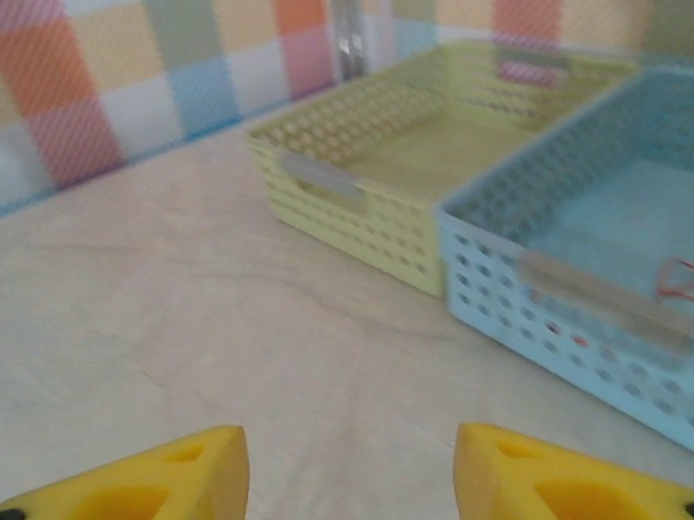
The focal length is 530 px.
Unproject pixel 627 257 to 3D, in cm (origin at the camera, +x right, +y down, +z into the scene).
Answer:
(19.6, -0.1, 37.1)

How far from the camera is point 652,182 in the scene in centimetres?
44.3

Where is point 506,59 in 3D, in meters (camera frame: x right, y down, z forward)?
(0.162, -0.203, 0.534)

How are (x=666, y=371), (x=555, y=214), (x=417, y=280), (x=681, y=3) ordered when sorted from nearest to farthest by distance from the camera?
(x=666, y=371), (x=417, y=280), (x=555, y=214), (x=681, y=3)

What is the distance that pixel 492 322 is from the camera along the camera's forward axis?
0.316 m

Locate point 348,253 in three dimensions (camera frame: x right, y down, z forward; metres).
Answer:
(0.001, -0.005, 0.418)

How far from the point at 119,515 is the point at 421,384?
252 mm

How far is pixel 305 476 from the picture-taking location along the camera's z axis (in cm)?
27.1

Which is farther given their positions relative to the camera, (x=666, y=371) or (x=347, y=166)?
(x=347, y=166)

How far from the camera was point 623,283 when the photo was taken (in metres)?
0.351

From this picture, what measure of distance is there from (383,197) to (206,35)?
0.469m

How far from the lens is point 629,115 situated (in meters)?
0.437

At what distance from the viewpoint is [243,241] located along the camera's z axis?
1.498 ft

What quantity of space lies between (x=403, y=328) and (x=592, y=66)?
314 mm

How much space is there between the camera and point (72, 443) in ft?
1.001

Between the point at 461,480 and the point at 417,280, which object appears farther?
the point at 417,280

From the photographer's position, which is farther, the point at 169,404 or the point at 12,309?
the point at 12,309

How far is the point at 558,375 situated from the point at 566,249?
0.399ft

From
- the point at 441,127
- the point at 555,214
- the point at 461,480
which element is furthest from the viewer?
the point at 441,127

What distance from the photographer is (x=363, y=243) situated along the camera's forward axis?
393 mm

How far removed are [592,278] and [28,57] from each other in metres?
0.607

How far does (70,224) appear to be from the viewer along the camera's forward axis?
1.715ft

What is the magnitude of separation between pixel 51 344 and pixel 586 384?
1.163ft
